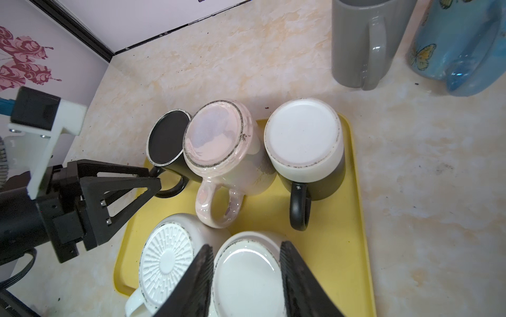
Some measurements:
From the wrist camera's view, which side of the white mug seen at (178, 237) faces away from the gripper: right or left?
left
Would pushing the handle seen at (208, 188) to the right, as seen from the camera, move it toward the blue mug seen at (450, 41)?
yes
In image pixel coordinates, with x growing rightward, does the blue mug seen at (450, 41) have a smaller x value than the handle?
no
A mislabeled point sits on the grey mug seen at (369, 23) although it was supposed to mark the black mug seen at (164, 145). Is the mistake an offset to the right or left?
right
If you swept your gaze across the photo from one side edge to the other, which edge, right or left, should you start from to reach the grey mug seen at (369, 23) as early as possible?
right
If the image were displayed upside down on a monitor, which of the grey mug seen at (369, 23) or the handle would a viewer see further up the screen?
the handle
